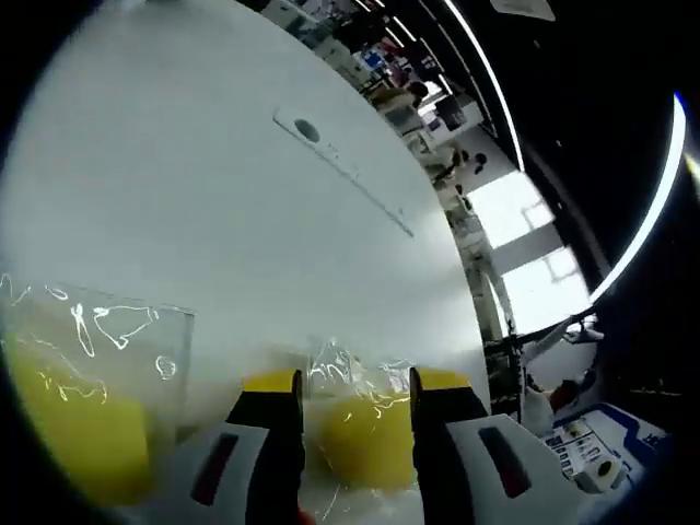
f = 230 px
Prompt: In three-dimensional space, how far apart are the surface at 502,232 and the surface at 393,70? Tell me briefly.
Response: Around 396 centimetres.

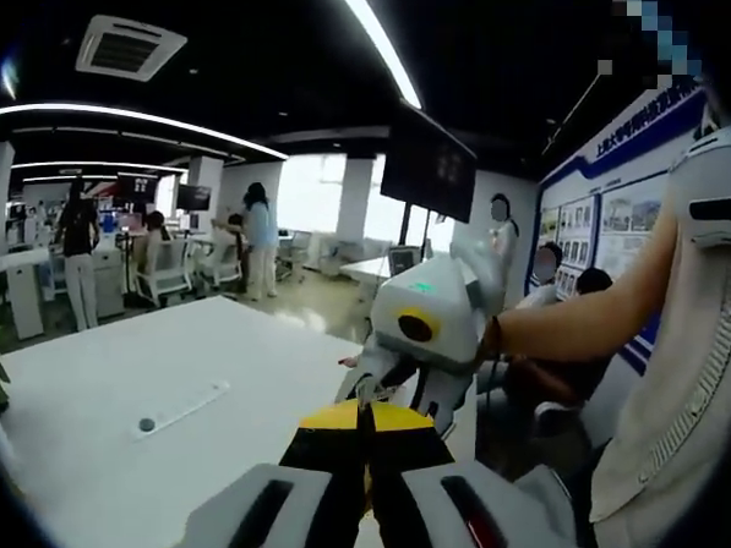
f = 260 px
Prompt: In three-dimensional space, how far apart are the table located at 246,354 and the flat strip located at 181,410? Tell me briefly.
Response: Around 31 centimetres.

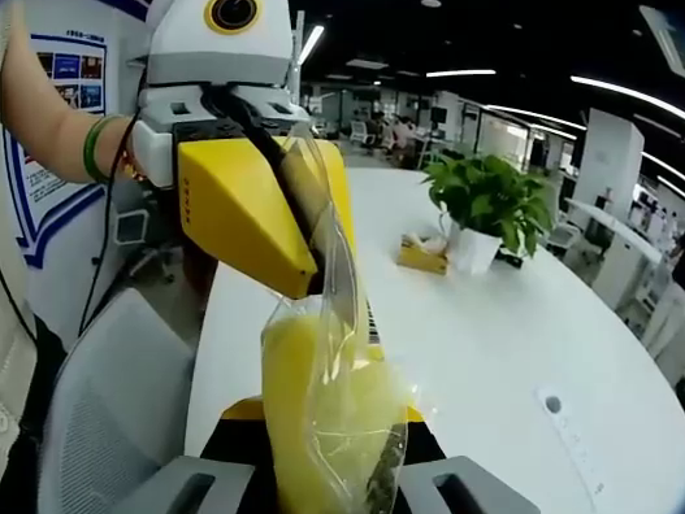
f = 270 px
Prompt: In three-dimensional space, how far apart are the potted plant located at 491,199 and the surface at 464,66? Tell me briefly.
Response: Around 560 centimetres.

